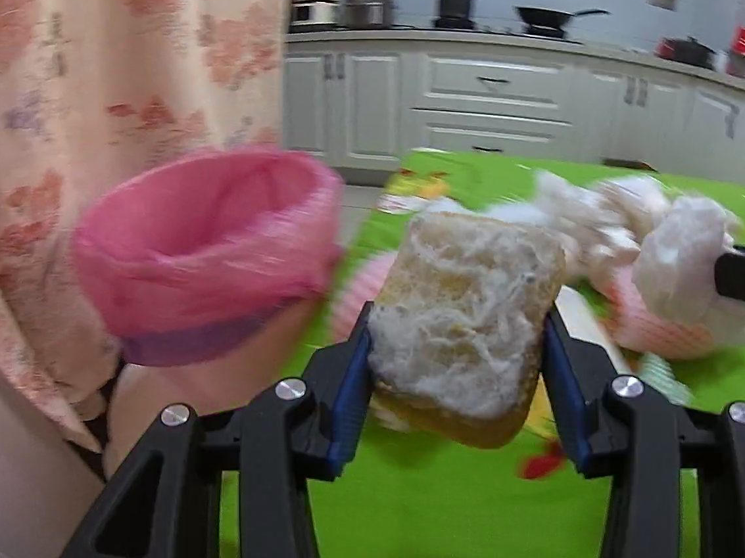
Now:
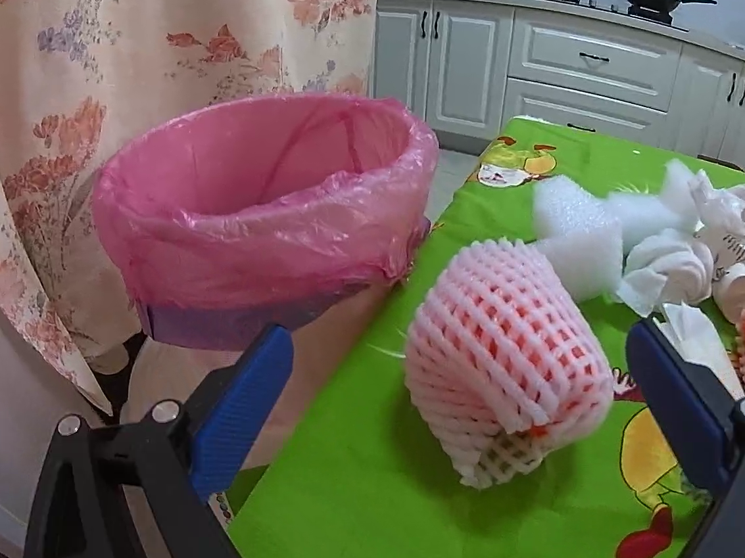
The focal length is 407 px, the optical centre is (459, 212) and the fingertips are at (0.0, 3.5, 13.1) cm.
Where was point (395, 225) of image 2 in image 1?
[313, 250]
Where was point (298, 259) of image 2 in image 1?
[246, 281]
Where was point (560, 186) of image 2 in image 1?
[444, 206]
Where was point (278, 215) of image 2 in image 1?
[226, 249]
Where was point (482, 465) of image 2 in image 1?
[404, 418]
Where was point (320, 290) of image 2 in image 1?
[264, 304]
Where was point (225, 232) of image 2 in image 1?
[190, 265]
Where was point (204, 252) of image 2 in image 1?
[175, 284]
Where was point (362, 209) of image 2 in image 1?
[287, 239]
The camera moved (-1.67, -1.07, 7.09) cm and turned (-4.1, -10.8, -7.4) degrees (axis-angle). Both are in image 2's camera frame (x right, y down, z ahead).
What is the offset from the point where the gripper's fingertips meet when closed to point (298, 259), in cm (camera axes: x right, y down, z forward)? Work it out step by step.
In image 1: (246, 281)
Lens distortion: too large to triangulate
Depth ≈ 17.4 cm
Right of the camera ≈ -7.3 cm
Down from the camera ≈ 2.1 cm
Offset = (right, down, depth) - fingertips = (-7.3, 2.1, 17.4) - (0.0, 3.5, 13.1) = (-7.3, -1.4, 4.3) cm
Between the fingers? no
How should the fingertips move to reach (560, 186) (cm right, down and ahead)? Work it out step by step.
In image 1: (444, 206)
Lens distortion: too large to triangulate
Depth ≈ 27.2 cm
Right of the camera ≈ 6.9 cm
Down from the camera ≈ -1.8 cm
Offset = (right, down, depth) - fingertips = (6.9, -1.8, 27.2) - (0.0, 3.5, 13.1) = (6.9, -5.3, 14.1) cm
Between the fingers? no
